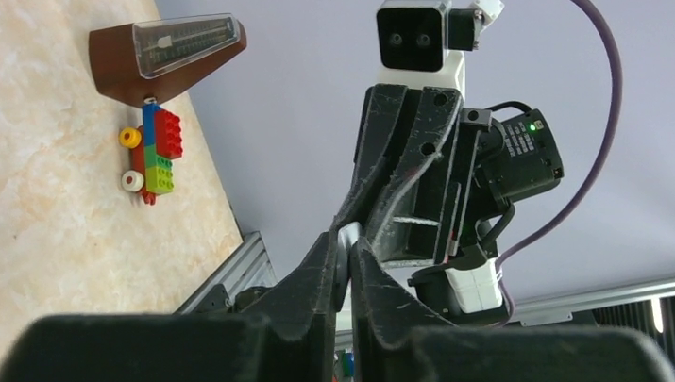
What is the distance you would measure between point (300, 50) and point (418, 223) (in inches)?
25.05

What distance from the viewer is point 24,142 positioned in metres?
0.429

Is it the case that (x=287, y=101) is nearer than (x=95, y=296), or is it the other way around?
(x=95, y=296)

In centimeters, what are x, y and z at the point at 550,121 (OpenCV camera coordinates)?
(39.5, -13.0, 74.7)

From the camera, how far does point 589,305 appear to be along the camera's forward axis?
0.797m

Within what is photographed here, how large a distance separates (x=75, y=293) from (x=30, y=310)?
5.2cm

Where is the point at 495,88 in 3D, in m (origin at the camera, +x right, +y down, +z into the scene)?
(0.291, -0.190, 0.747)

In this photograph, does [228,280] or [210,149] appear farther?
[210,149]

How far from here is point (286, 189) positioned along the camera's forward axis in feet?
2.864

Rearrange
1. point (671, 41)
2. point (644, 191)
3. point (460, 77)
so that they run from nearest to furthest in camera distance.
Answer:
point (460, 77)
point (671, 41)
point (644, 191)

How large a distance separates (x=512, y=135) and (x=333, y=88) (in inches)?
21.26

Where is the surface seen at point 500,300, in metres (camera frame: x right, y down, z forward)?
(0.201, 0.135, 0.498)

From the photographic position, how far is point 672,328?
2828 millimetres

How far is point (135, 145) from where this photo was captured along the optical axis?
0.568 metres

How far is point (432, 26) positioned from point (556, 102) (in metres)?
0.609

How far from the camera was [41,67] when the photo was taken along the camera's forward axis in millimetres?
472

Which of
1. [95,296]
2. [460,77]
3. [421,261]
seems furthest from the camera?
[95,296]

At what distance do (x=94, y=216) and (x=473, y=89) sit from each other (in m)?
0.644

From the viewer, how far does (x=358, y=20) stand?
75.2cm

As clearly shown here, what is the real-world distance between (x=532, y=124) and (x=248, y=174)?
67.1 cm

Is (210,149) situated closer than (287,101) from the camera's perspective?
No

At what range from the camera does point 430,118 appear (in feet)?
0.741

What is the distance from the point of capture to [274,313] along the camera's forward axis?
7.9cm
